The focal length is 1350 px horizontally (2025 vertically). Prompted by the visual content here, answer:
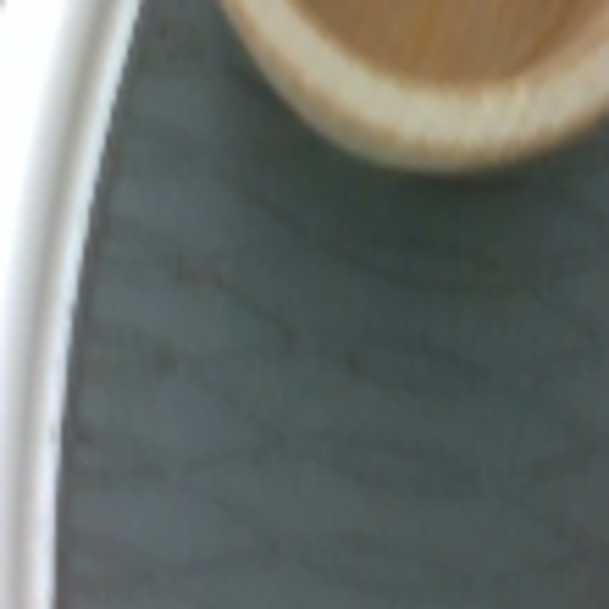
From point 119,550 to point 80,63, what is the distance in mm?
46

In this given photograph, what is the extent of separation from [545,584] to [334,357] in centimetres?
3.7

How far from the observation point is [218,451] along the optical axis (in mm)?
194

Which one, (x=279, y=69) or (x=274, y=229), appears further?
(x=274, y=229)

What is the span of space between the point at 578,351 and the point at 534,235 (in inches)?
0.50

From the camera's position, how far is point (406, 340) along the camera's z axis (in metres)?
0.194

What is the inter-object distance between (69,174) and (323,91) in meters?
0.075

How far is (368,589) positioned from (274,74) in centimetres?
7.7

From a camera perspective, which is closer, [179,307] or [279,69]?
[279,69]

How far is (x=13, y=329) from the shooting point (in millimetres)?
189

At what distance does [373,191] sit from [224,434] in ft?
0.103

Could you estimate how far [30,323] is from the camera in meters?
0.190

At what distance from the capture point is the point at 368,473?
19.4 cm

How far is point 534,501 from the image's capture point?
194mm

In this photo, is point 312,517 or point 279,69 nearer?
point 279,69

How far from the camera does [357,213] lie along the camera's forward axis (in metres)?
0.194

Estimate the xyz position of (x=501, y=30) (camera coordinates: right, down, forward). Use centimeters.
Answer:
(2.6, -2.4, 17.5)

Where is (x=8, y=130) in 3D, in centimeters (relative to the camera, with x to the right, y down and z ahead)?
(-4.0, -1.6, 18.7)

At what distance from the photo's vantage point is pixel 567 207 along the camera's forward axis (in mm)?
194

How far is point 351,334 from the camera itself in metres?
0.194

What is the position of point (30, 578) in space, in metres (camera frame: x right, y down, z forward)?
(-0.038, 0.025, 0.192)
